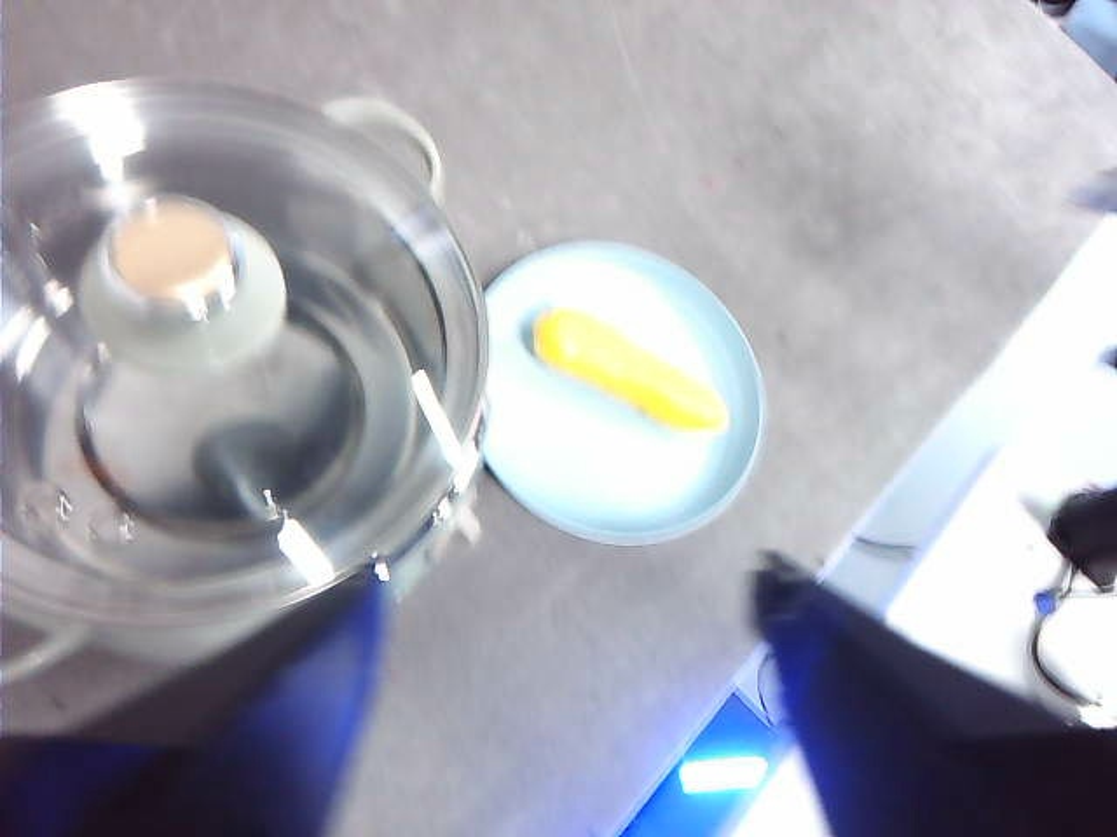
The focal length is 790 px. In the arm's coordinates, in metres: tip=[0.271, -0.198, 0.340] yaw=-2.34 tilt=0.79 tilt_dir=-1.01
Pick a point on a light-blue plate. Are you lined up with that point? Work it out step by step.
Light-blue plate: at (576, 469)
Spot straight below the gripper: (436, 705)
Error right in the image ≈ 0.077 m
Error up in the image ≈ 0.136 m
Image right, in the arm's axes = (cos(yaw), sin(yaw)) = (cos(-2.34), sin(-2.34)) = (-0.696, -0.718)
Image up, in the arm's axes = (-sin(yaw), cos(yaw)) = (0.718, -0.696)
Move = error right × image right + error up × image up = 0.077 × (-0.696, -0.718) + 0.136 × (0.718, -0.696) = (0.044, -0.150) m
Goal = tip + move = (0.271, -0.198) + (0.044, -0.150) = (0.315, -0.348) m
Distance to move = √(0.044² + (-0.150)²) = 0.156 m
Lined up (within 0.02 m)? 0.156 ≥ 0.02, so no
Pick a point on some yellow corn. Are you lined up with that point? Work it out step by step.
Yellow corn: at (629, 367)
Spot straight below the gripper: (436, 705)
Error right in the image ≈ 0.104 m
Error up in the image ≈ 0.196 m
Image right, in the arm's axes = (cos(yaw), sin(yaw)) = (cos(-2.34), sin(-2.34)) = (-0.696, -0.718)
Image up, in the arm's axes = (-sin(yaw), cos(yaw)) = (0.718, -0.696)
Move = error right × image right + error up × image up = 0.104 × (-0.696, -0.718) + 0.196 × (0.718, -0.696) = (0.068, -0.211) m
Goal = tip + move = (0.271, -0.198) + (0.068, -0.211) = (0.339, -0.409) m
Distance to move = √(0.068² + (-0.211)²) = 0.222 m
Lined up (within 0.02 m)? 0.222 ≥ 0.02, so no
